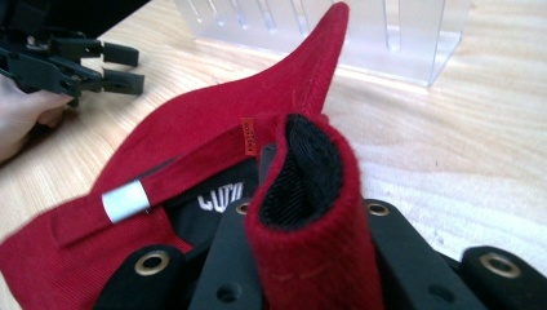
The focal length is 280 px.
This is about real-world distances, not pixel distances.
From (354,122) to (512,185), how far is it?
0.325 ft

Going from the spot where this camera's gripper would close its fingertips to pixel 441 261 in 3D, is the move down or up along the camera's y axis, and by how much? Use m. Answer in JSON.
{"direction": "down", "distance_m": 0.017}

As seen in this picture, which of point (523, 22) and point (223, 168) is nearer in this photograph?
point (223, 168)

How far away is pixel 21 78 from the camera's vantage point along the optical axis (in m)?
0.251

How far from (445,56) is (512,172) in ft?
0.352

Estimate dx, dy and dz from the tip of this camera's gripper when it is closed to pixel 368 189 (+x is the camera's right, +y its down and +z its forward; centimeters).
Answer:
(5.0, 1.5, 6.1)

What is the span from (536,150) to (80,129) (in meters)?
0.402

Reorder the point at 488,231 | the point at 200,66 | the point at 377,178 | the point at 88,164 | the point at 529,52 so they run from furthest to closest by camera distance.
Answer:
the point at 200,66
the point at 88,164
the point at 529,52
the point at 377,178
the point at 488,231

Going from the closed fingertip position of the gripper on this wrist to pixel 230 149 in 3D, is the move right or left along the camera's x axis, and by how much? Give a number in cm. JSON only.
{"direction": "left", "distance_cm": 3.6}

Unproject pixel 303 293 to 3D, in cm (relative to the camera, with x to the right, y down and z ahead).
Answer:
(0.6, 2.6, 5.3)

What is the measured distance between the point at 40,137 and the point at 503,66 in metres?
0.465

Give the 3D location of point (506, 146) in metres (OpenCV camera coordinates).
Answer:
(0.138, -0.005, 0.164)

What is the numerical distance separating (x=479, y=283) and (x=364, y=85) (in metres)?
0.190

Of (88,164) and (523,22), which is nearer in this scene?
(523,22)

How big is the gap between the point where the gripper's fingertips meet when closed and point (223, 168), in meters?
0.080

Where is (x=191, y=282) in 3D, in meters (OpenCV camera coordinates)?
(-0.020, 0.031, 0.068)

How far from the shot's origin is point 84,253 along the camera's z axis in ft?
0.582

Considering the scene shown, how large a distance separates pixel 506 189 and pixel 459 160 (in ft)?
0.087

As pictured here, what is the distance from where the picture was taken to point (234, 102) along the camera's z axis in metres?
0.230

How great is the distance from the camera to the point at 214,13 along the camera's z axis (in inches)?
11.87

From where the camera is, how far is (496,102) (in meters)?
0.183

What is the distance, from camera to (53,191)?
266mm

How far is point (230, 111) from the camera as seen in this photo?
0.227 metres

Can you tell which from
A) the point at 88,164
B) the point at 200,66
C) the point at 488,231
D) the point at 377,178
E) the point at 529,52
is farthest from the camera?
the point at 200,66

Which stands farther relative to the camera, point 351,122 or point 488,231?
point 351,122

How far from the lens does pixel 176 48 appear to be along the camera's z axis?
1.204ft

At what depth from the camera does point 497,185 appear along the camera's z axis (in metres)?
0.153
